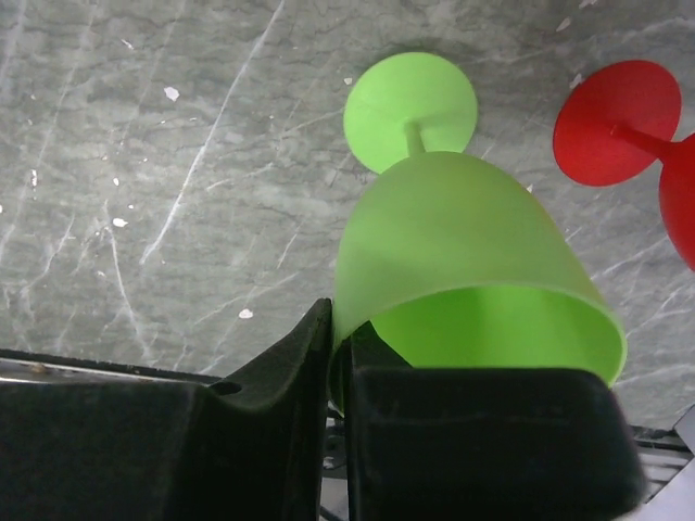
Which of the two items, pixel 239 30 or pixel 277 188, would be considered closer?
pixel 239 30

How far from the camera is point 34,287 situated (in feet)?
0.982

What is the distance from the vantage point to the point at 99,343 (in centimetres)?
33.0

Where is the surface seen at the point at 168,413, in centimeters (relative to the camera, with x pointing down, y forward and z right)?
(1.3, 3.6, -1.6)

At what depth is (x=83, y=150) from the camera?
24.9cm

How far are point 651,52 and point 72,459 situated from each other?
0.993 ft

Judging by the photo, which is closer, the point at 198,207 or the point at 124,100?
the point at 124,100

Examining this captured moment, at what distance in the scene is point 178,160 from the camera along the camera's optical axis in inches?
10.03

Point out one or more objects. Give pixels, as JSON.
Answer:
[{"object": "translucent green plastic wine glass", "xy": [456, 239]}, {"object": "red plastic wine glass", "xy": [624, 109]}]

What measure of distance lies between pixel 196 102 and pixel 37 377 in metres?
0.274

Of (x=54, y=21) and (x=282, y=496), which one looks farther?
(x=54, y=21)

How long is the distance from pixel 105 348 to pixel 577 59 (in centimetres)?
38.0

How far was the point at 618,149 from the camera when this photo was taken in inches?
10.27

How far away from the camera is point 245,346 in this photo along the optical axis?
0.338 m

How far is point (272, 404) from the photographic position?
0.063m

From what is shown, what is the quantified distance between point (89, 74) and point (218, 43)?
7.3 centimetres

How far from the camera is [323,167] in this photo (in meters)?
0.262

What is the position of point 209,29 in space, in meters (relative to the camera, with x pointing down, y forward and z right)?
(-0.118, 0.219, -0.076)
